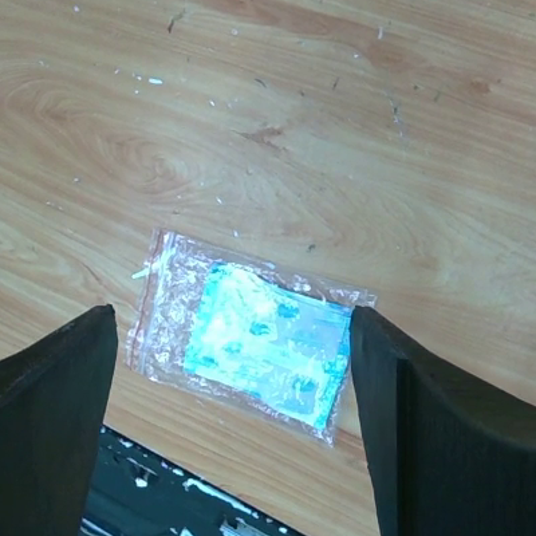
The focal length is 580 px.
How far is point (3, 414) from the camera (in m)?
0.083
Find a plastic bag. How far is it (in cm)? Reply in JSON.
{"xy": [237, 335], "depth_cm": 32.4}
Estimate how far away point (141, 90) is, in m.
0.336
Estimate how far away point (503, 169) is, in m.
0.279
